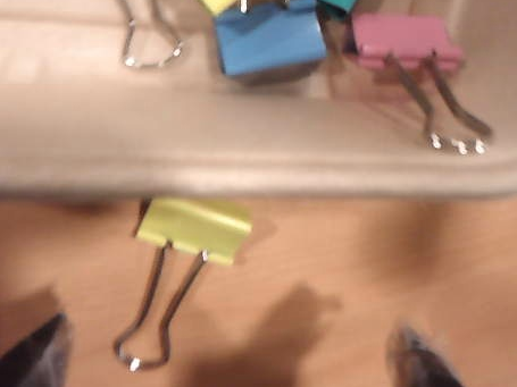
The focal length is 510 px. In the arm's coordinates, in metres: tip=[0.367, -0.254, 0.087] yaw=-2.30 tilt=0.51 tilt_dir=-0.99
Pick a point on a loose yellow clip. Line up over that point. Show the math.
Loose yellow clip: pixel (191, 229)
Going straight down, the gripper lands at: (222, 269)
Error right in the image ≈ -0.009 m
Error up in the image ≈ 0.011 m
Image right, in the arm's axes = (cos(yaw), sin(yaw)) = (cos(-2.30), sin(-2.30)) = (-0.666, -0.746)
Image up, in the arm's axes = (-sin(yaw), cos(yaw)) = (0.746, -0.666)
Move = error right * image right + error up * image up = -0.009 * (-0.666, -0.746) + 0.011 * (0.746, -0.666) = (0.014, -0.001) m
Target = tip + move = (0.367, -0.254) + (0.014, -0.001) = (0.381, -0.255) m
Length of the move = sqrt(0.014^2 + (-0.001)^2) = 0.014 m
Lined up before moving (within 0.02 m)? 0.014 < 0.02, so yes
